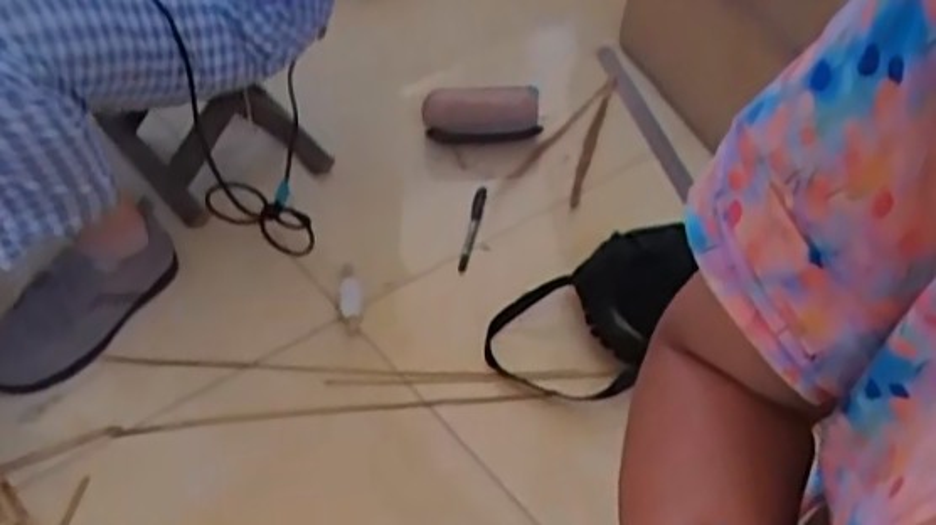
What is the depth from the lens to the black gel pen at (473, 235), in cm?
118.5
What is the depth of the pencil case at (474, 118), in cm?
131.6
